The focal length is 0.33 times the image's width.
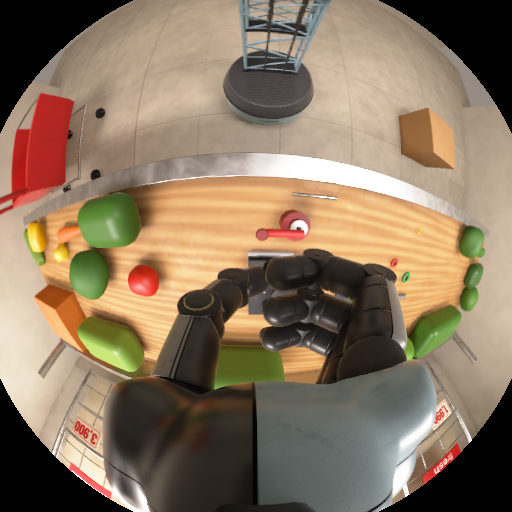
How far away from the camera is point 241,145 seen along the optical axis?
1082 mm

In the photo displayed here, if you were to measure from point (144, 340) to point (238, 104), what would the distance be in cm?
145.6

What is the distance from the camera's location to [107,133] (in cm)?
89.8

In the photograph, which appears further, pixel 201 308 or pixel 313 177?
pixel 313 177

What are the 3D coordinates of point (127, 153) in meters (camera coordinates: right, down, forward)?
(-1.145, -0.913, 1.024)

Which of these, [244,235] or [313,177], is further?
[244,235]

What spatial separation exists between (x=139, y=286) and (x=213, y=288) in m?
0.46

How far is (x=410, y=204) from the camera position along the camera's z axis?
427 mm

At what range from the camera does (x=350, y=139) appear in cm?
103.4

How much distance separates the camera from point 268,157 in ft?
1.17

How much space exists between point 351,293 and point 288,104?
1.13 metres

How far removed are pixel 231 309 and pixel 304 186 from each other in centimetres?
40.8

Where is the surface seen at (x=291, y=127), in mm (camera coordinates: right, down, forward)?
(269, -973, 1022)

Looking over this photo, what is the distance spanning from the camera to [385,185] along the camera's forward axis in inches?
14.66

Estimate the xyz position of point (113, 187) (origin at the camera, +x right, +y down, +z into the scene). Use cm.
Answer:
(-42.9, -20.6, 35.9)

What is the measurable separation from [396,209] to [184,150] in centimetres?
138.8

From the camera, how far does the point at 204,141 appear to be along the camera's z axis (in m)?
1.06

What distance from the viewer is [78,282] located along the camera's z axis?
14.18 inches

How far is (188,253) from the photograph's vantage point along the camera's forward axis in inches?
19.35

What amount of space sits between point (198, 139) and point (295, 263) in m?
1.38

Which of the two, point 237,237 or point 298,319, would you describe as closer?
point 298,319

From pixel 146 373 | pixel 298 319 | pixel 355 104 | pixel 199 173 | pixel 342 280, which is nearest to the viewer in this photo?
pixel 342 280

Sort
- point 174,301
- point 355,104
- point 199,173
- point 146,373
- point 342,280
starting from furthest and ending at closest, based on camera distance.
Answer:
point 355,104 > point 146,373 > point 174,301 > point 199,173 > point 342,280
